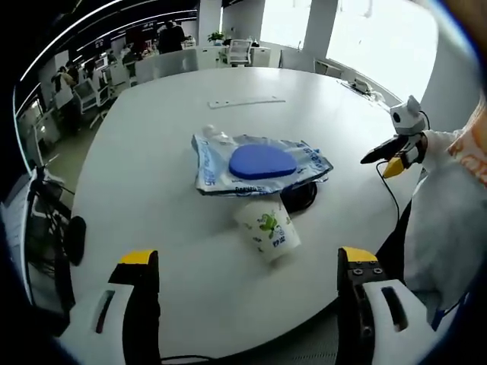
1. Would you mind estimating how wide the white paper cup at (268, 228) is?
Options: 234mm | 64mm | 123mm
64mm
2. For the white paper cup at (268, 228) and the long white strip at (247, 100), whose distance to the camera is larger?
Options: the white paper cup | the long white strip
the long white strip
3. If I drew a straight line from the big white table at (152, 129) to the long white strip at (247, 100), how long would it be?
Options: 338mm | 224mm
338mm
